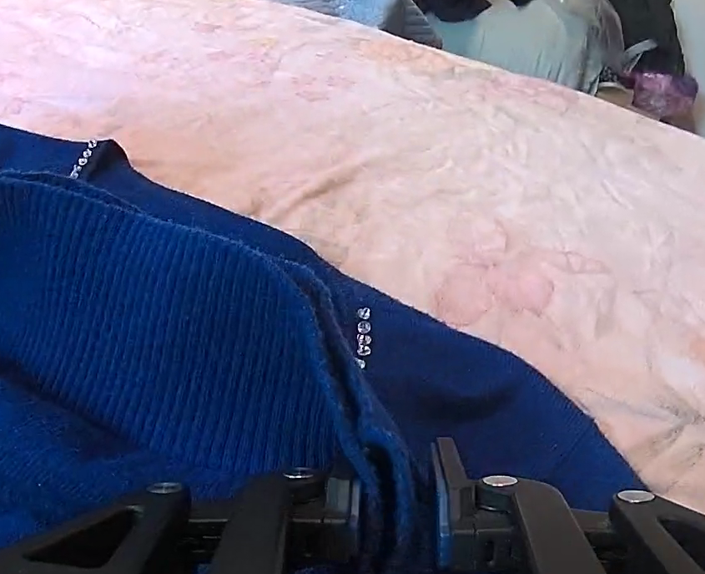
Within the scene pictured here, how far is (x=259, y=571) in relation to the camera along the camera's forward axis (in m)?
0.069

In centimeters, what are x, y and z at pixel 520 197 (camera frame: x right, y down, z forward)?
(10.0, -5.4, 36.2)

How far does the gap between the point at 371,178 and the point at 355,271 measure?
0.094m

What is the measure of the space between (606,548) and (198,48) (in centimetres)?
52.8

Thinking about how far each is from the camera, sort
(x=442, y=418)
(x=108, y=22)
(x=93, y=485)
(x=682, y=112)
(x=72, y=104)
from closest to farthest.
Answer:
(x=93, y=485) → (x=442, y=418) → (x=72, y=104) → (x=108, y=22) → (x=682, y=112)

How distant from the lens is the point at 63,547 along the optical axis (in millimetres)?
74

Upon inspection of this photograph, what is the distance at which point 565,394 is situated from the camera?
229 mm

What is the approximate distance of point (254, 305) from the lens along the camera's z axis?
14.5 centimetres

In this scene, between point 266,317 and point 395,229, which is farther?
point 395,229

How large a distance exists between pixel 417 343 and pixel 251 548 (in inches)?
6.32

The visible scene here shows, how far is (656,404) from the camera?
22.8 cm

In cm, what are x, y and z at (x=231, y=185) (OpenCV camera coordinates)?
(-6.4, -5.4, 32.3)

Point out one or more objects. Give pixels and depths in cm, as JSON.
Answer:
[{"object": "pink bedspread", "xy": [590, 211], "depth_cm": 36.5}]

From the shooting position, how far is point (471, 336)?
25.2 cm

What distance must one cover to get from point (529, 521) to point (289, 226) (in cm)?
23.4

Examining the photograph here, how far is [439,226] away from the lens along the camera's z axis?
1.051 feet

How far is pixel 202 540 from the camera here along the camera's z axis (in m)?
0.085

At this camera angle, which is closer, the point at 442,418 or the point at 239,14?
the point at 442,418
